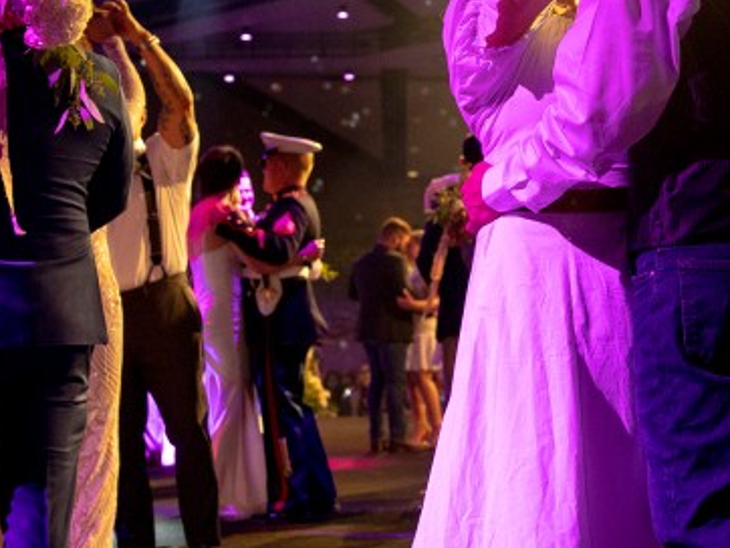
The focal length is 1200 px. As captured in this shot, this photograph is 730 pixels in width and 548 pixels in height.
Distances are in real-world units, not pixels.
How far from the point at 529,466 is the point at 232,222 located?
4.05m

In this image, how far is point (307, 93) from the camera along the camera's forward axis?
84.0 ft

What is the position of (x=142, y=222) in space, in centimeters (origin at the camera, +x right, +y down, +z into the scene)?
(-78, -18, 424)

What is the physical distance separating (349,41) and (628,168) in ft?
73.7

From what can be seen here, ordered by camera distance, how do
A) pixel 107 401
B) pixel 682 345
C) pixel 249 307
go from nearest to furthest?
pixel 682 345, pixel 107 401, pixel 249 307

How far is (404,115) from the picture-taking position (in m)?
24.7

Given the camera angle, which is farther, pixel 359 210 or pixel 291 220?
pixel 359 210

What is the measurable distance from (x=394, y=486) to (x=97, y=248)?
167 inches

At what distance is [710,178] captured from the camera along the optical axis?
1867 millimetres

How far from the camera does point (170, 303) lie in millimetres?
4226

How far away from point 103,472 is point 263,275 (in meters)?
2.34

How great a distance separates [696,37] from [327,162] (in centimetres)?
2421

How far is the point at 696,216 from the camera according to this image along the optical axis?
6.10 ft

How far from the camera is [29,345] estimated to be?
2594mm

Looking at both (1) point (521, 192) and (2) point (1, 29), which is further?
(2) point (1, 29)

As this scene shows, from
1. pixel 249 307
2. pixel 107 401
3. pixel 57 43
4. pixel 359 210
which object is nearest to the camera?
pixel 57 43

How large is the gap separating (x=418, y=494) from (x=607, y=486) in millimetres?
5110

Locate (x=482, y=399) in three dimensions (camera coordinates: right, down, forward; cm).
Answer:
(21, 22, 210)

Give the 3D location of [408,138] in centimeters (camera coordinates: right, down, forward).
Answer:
(92, -285, 2511)

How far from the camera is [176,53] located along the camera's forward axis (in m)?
23.4

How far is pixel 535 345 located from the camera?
2.05m

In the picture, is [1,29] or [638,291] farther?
[1,29]

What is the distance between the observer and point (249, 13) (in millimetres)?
22282
